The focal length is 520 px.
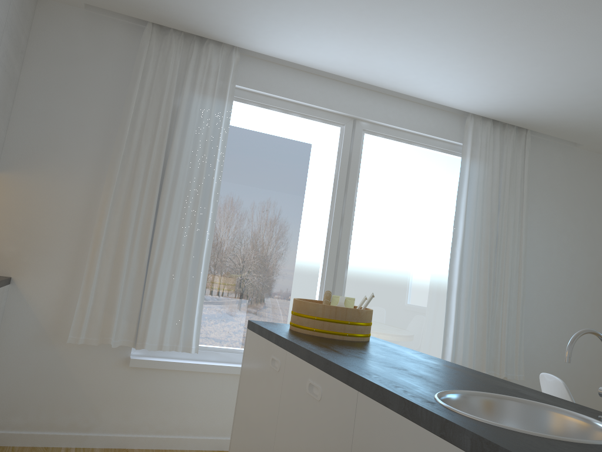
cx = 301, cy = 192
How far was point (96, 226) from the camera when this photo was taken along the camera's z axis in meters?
3.24

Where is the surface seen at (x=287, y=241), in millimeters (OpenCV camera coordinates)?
(-97, 352, 3833)

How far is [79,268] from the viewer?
10.6 ft

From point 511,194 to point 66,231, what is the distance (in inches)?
136

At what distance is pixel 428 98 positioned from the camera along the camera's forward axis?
411cm

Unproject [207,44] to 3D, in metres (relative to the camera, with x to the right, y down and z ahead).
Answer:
(-0.65, -1.03, 3.61)

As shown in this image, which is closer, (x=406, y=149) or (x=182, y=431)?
(x=182, y=431)

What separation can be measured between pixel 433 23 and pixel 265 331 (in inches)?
76.4

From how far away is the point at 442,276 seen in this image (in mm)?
4266

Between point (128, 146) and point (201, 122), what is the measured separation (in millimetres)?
502

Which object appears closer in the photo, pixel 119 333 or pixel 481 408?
pixel 481 408

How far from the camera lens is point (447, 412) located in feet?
3.69

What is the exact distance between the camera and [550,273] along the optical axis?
179 inches

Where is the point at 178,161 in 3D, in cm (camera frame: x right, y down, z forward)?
(-81, -21, 344)

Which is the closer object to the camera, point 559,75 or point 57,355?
point 57,355

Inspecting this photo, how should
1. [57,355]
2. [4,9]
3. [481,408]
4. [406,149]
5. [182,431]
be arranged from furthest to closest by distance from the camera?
[406,149] > [182,431] > [57,355] > [4,9] > [481,408]

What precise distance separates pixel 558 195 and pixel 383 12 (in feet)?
9.01

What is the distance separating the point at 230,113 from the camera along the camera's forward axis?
365 centimetres

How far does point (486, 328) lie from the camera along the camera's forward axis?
409cm

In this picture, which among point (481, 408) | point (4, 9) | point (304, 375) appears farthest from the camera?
point (4, 9)

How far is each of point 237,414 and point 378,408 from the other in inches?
51.8

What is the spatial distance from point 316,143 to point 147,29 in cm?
144

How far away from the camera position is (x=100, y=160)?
3.35 meters
